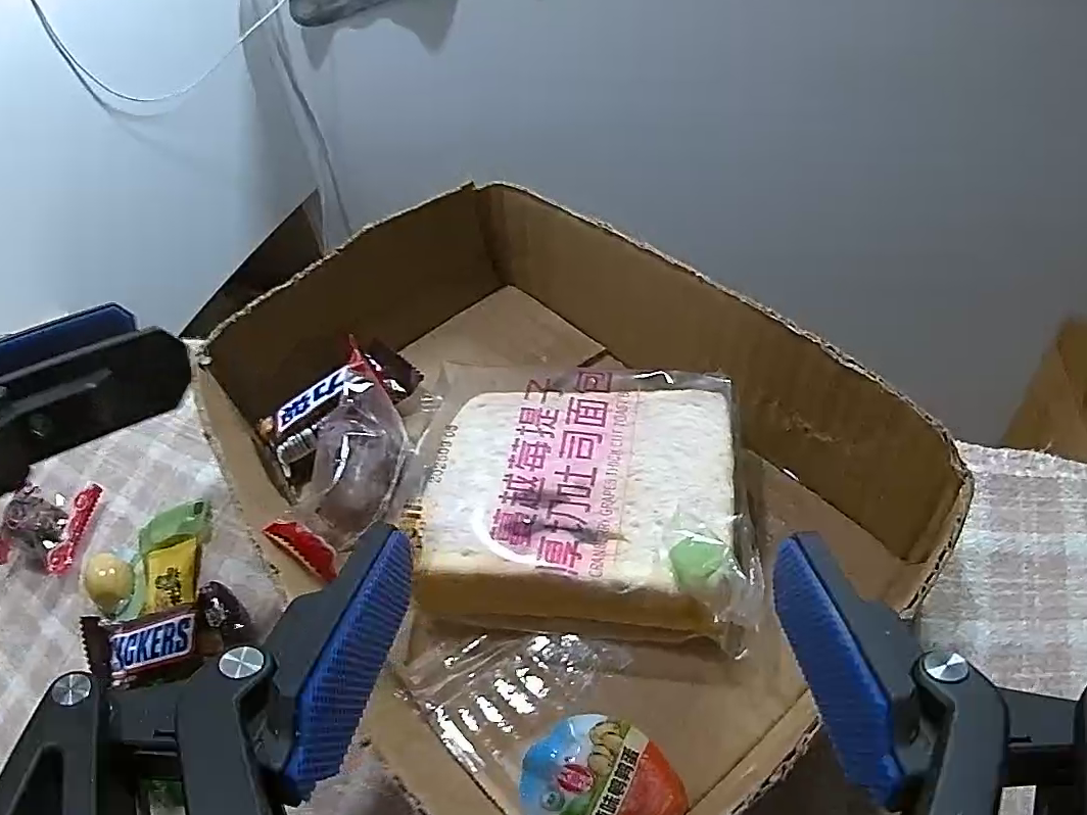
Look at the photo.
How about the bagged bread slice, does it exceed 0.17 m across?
no
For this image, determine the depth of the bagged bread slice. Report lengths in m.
roughly 0.188 m
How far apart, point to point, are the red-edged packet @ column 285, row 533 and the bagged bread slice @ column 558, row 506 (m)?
roughly 0.087 m
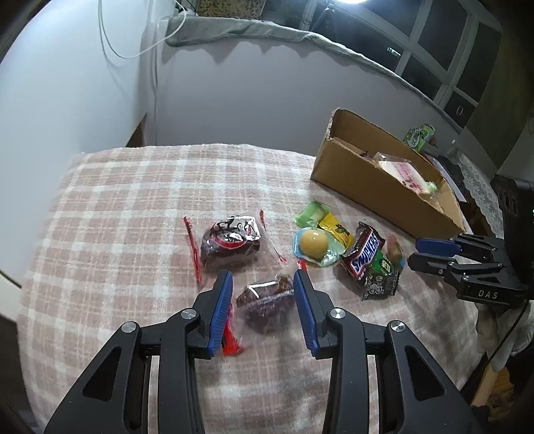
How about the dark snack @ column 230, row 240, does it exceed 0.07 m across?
no
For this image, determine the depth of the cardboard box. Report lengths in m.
roughly 0.224 m
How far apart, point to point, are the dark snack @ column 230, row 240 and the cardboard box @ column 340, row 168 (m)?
roughly 0.157 m
